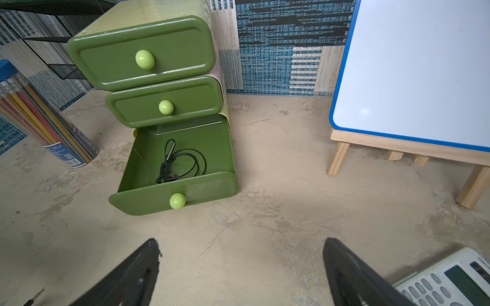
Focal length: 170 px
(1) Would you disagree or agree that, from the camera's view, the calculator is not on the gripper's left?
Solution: Agree.
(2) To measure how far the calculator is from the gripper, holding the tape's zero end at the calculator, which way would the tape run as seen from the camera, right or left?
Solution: Left.
